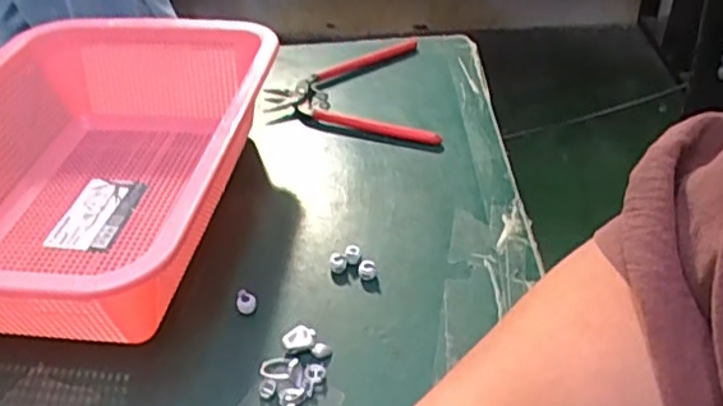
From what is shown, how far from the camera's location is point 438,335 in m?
0.374

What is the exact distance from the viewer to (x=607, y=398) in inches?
10.57

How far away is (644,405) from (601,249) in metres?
0.074

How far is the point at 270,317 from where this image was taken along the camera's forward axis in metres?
0.389

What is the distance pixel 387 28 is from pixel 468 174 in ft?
5.931

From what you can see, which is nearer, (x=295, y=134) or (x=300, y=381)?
(x=300, y=381)

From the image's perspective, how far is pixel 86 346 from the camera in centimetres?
37.3

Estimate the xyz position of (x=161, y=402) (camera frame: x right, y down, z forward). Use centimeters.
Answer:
(-9.8, 9.8, 35.1)

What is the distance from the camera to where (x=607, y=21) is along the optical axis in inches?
97.44

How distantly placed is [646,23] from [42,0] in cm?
161.4

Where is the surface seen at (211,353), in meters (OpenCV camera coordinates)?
(-0.079, 0.079, 0.374)

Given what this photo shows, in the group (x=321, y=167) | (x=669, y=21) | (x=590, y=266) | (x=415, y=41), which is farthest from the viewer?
(x=669, y=21)

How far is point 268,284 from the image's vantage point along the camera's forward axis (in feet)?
1.344

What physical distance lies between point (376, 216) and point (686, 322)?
0.209m

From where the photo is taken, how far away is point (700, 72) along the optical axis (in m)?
0.794

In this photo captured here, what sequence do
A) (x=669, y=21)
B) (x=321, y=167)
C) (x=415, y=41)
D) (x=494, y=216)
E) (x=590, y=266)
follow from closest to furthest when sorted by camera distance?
(x=590, y=266) < (x=494, y=216) < (x=321, y=167) < (x=415, y=41) < (x=669, y=21)

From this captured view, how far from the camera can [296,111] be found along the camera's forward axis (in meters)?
0.542

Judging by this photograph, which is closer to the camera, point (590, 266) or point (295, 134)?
point (590, 266)

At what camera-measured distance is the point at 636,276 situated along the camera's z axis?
0.283 meters

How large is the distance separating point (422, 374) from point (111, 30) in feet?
1.110

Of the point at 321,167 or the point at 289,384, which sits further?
the point at 321,167

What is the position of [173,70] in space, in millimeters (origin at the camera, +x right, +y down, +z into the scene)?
(-137, -96, 521)

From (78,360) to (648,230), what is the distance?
28.3 cm
